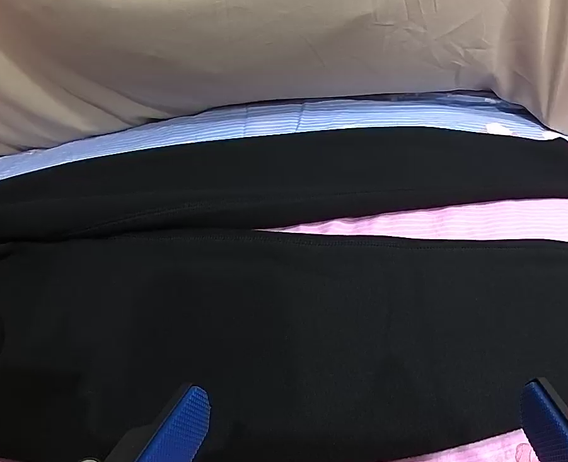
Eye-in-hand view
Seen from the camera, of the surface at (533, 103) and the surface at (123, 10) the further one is the surface at (533, 103).
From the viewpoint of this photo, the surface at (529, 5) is 33.9 cm away.
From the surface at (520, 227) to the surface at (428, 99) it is 27.6 cm.
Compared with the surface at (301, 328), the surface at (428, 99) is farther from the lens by 28.4 cm.
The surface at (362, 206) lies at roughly 30.3 cm from the camera.
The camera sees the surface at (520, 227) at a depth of 28.2 cm.
